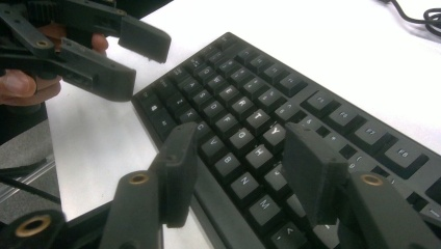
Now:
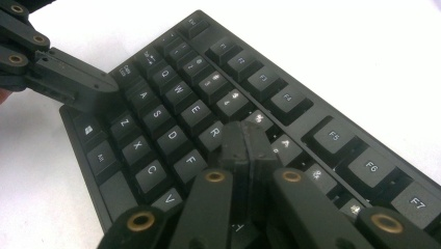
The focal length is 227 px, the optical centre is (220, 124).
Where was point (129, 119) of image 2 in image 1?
[183, 99]
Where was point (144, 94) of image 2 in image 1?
[192, 84]
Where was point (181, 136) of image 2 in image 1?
[219, 106]
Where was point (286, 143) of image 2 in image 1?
[289, 106]
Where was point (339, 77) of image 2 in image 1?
[329, 72]
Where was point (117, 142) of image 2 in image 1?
[174, 113]
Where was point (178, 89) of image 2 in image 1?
[216, 80]
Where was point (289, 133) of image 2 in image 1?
[292, 101]
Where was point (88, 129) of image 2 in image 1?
[154, 107]
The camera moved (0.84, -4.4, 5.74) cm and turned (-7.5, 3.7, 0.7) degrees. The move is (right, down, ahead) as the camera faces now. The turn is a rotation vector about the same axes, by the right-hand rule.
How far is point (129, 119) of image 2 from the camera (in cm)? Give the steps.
Match in image 1: (183, 99)
Lens distortion: small
With the camera's turn undone = (183, 99) rotated by (7.5, -3.7, -0.7) degrees = (166, 68)
Disparity in y = 68 - 119 = -51 px
Pixels from centre = 68 - 124 = -56 px
Depth = (focal length * move down - pixels from centre * move ahead) / disparity = (227 * (-4.4) - (-56) * 5.74) / (-51) = (-998.8 - (-321.44)) / (-51) = -677.36 / (-51) = 13.3 cm
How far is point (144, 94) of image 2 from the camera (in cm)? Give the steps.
Match in image 1: (192, 84)
Lens distortion: small
With the camera's turn undone = (192, 84) rotated by (7.5, -3.7, -0.7) degrees = (175, 52)
Disparity in y = 52 - 94 = -42 px
Pixels from centre = 52 - 124 = -72 px
Depth = (focal length * move down - pixels from centre * move ahead) / disparity = (227 * (-4.4) - (-72) * 5.74) / (-42) = (-998.8 - (-413.28)) / (-42) = -585.52 / (-42) = 13.9 cm
